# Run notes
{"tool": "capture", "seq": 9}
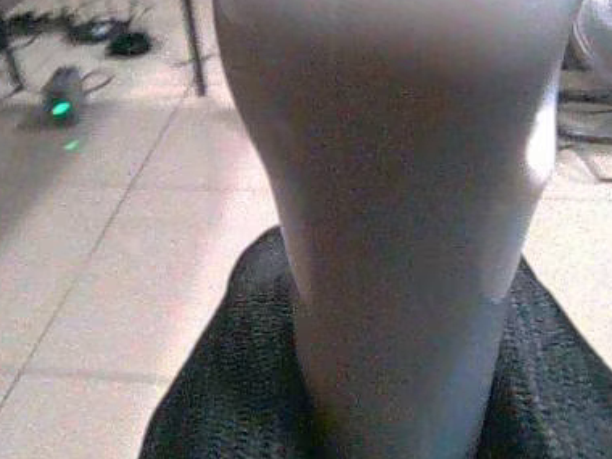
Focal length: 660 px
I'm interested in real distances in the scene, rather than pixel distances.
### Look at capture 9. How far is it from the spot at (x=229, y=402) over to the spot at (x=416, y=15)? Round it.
Approximately 4 centimetres

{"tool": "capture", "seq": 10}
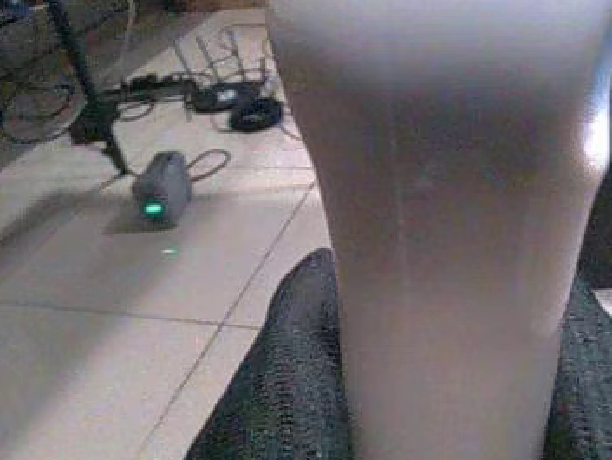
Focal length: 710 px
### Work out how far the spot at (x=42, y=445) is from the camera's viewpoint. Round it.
Approximately 99 centimetres

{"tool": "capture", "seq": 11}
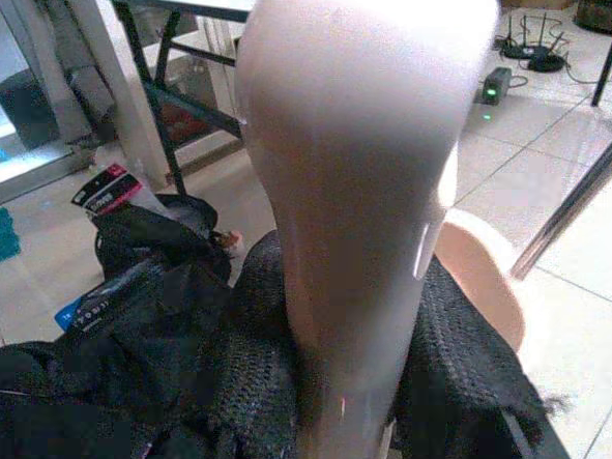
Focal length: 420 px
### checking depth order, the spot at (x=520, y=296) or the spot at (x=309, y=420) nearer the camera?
The spot at (x=309, y=420)

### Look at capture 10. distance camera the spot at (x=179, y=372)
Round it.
Approximately 105 centimetres

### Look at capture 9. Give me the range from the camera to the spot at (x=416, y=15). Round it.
Approximately 6 centimetres

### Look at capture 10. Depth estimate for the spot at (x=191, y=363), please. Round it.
Approximately 106 centimetres

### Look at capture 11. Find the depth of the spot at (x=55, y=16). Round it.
Approximately 134 centimetres

